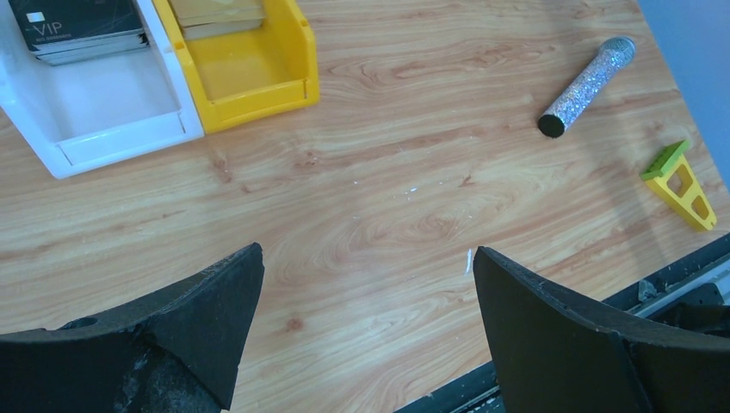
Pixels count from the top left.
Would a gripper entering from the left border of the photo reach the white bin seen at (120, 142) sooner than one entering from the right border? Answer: yes
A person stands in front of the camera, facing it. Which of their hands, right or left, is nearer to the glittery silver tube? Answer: left
